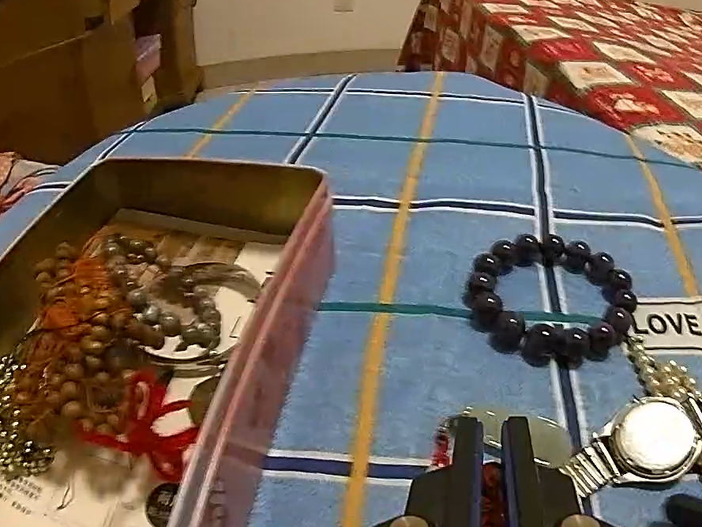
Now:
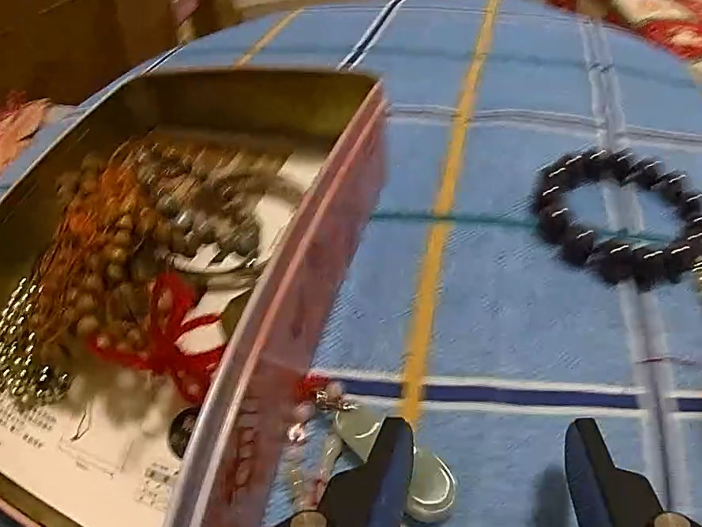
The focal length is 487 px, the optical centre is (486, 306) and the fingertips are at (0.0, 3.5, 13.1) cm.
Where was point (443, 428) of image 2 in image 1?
[388, 501]
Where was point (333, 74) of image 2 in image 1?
[284, 168]
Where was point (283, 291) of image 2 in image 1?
[244, 383]
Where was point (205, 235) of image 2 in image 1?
[171, 326]
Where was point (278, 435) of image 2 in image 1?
[243, 510]
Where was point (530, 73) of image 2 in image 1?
[469, 158]
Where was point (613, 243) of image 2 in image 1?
[543, 326]
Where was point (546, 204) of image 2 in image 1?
[482, 290]
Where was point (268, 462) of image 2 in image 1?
out of view
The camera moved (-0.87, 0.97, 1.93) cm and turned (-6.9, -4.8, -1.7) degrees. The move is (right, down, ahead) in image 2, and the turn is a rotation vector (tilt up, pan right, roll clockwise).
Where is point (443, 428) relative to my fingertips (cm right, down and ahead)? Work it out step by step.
In image 1: (388, 501)
Lens distortion: too large to triangulate
Estimated depth: about 14.2 cm
Right of the camera = (x - centre x) * depth / focal length = (443 - 486) * 14.2 / 487 = -1.3 cm
Down from the camera = (y - centre y) * depth / focal length = (428 - 306) * 14.2 / 487 = 3.6 cm
From the fingertips = (right, down, depth) - fingertips = (-1.3, 3.6, 14.2) - (0.0, 3.5, 13.1) = (-1.3, 0.1, 1.1) cm
Between the fingers? maybe
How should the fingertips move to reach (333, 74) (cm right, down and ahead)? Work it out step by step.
In image 1: (284, 168)
Lens distortion: too large to triangulate
Estimated depth: about 18.5 cm
Right of the camera: about -6.6 cm
Down from the camera: about -10.0 cm
From the fingertips = (right, down, depth) - fingertips = (-6.6, -10.0, 18.5) - (0.0, 3.5, 13.1) = (-6.6, -13.5, 5.4) cm
Between the fingers? no
